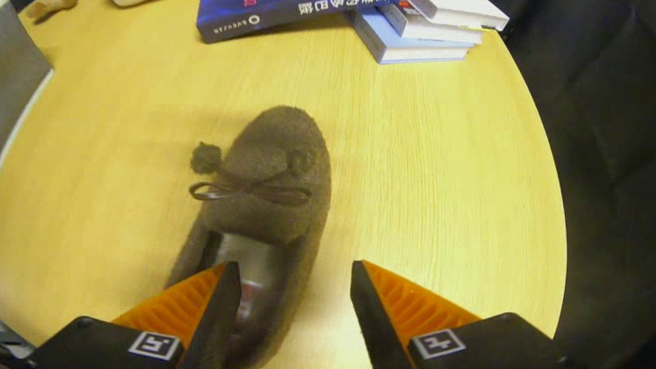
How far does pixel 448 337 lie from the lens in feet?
0.252

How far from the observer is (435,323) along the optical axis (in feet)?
0.309

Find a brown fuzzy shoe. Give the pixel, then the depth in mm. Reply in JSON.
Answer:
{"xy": [266, 194], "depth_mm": 177}

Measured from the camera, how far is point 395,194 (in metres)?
0.269

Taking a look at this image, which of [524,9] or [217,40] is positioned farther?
[524,9]

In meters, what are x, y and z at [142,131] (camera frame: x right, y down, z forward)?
(-0.192, -0.059, 0.260)

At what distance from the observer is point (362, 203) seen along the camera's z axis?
26.1 cm

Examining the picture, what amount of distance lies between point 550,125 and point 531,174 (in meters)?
0.511

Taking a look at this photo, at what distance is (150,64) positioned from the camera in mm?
294

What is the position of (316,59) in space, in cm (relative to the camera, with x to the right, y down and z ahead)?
(-1.2, -17.4, 32.9)

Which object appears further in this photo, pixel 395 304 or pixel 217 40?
pixel 217 40

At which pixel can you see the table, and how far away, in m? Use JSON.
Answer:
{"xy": [438, 176], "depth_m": 0.283}

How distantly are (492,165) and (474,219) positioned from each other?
0.264 ft

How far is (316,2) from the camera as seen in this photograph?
29.0 centimetres

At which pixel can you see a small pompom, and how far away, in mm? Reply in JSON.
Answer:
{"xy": [206, 158], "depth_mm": 259}

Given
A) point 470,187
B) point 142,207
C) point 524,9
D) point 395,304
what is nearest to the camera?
point 395,304

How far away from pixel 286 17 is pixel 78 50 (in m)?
0.332

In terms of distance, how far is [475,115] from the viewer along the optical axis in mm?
325

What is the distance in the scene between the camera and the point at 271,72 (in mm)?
312

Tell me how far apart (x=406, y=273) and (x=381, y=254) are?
0.031 m
